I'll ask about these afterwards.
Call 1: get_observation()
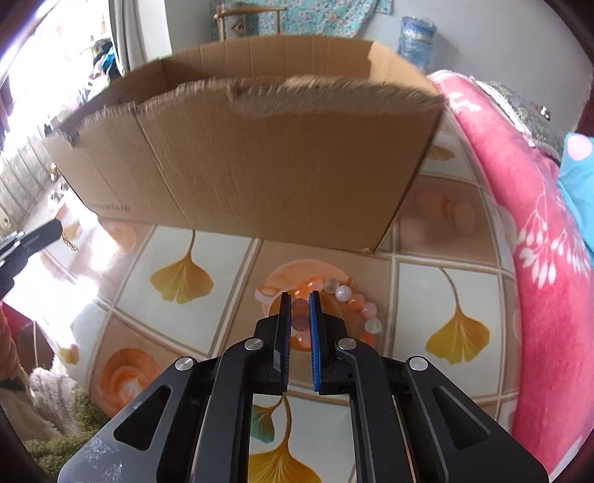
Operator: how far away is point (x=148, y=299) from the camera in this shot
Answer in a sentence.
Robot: It's roughly 0.128 metres from the lens.
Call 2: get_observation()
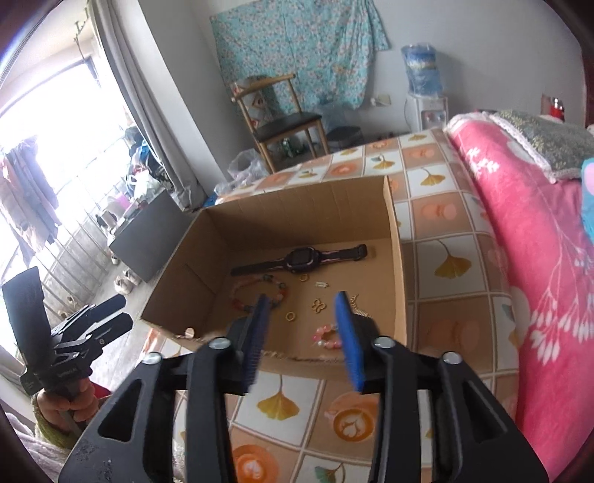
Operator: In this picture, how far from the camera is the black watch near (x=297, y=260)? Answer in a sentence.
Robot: It's 0.341 metres away.
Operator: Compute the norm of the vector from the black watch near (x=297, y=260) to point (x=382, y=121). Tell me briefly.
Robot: Close to 1.669 metres.
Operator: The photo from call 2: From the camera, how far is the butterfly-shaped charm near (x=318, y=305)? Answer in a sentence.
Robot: It's about 0.292 metres away.
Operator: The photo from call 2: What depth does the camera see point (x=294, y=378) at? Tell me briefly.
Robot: Depth: 0.234 metres.
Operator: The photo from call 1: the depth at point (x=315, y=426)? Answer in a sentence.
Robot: Its depth is about 0.092 metres.
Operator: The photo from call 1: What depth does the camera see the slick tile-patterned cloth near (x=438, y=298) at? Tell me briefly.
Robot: Depth: 0.127 metres.
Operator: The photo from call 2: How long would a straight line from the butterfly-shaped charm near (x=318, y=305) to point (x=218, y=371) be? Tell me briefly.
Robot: Roughly 0.238 metres.
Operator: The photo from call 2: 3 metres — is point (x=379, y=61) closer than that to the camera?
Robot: yes
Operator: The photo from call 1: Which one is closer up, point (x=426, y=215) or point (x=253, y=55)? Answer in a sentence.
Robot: Point (x=426, y=215) is closest.
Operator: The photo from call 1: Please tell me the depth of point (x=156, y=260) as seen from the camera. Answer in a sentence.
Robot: It's 0.144 metres away.
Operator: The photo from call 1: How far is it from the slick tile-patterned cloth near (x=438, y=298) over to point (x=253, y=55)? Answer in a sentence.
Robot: That's roughly 0.308 metres.
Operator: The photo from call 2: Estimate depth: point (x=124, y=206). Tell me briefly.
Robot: Estimated at 1.361 metres.
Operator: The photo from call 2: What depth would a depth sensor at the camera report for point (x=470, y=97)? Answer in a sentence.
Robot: I'd say 1.118 metres.
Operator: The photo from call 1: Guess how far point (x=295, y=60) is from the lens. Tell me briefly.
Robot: Close to 0.202 metres.
